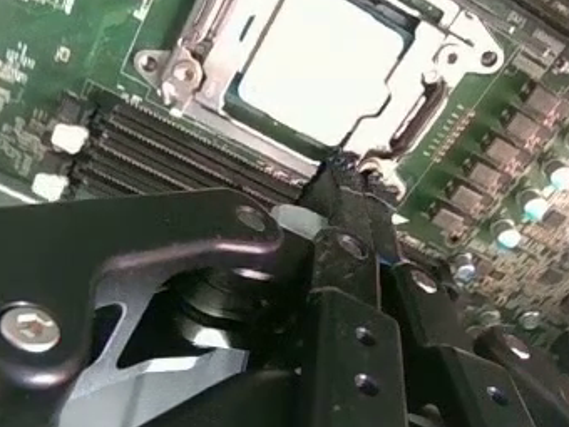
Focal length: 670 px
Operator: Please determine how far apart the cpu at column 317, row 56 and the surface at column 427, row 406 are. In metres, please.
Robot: Somewhere around 0.135 m.
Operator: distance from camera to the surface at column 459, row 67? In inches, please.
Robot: Looks like 8.3 in.
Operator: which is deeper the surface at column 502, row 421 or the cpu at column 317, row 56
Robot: The cpu at column 317, row 56 is deeper.
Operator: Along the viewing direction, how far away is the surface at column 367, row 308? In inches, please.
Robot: That's 3.8 in.
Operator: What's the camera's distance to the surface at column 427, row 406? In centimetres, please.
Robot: Looks like 9.5 cm.
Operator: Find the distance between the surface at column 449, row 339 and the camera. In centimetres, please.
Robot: Depth: 10.6 cm.
